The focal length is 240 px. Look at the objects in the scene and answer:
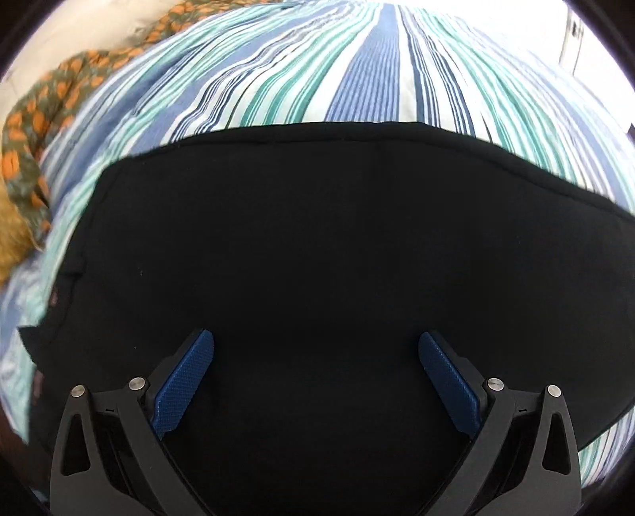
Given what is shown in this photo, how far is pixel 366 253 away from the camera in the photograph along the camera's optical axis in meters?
0.096

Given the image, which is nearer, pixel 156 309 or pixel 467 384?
pixel 467 384

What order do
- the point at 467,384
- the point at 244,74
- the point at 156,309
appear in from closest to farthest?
the point at 467,384
the point at 156,309
the point at 244,74

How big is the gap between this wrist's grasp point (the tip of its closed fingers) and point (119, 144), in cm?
22.5

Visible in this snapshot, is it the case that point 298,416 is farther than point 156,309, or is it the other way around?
point 156,309

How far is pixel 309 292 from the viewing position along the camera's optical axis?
0.093m

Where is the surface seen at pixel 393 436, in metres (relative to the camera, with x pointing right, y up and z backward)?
(0.032, -0.071, -0.078)

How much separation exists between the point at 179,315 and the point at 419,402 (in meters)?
0.114

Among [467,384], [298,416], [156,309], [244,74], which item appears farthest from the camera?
[244,74]

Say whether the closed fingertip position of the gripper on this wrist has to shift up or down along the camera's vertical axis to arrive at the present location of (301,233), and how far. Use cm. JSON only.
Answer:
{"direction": "up", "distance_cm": 4.7}

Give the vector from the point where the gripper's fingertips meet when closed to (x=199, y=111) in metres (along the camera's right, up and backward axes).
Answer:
(-0.080, 0.141, -0.003)

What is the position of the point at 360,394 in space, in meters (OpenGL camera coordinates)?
(0.019, -0.053, -0.087)

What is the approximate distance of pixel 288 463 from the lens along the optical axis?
7.7 centimetres

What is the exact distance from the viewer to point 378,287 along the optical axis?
9.2 cm

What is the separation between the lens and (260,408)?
0.287 feet

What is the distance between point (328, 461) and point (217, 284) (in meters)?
0.089

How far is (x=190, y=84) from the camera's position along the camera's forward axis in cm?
16.3

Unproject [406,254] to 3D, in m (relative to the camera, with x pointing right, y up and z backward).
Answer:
(0.037, 0.003, -0.094)

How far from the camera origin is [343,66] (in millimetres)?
138

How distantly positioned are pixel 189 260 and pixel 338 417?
10.0 cm

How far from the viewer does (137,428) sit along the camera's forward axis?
42mm

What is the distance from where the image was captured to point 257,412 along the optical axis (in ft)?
0.285

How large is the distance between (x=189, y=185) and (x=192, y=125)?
50 mm

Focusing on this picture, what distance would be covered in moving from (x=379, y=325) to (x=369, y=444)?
5.2 cm

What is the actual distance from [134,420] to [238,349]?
0.168 ft

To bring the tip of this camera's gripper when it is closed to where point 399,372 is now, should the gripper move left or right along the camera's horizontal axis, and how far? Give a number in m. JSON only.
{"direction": "right", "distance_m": 0.035}

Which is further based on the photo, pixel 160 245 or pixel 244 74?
pixel 244 74
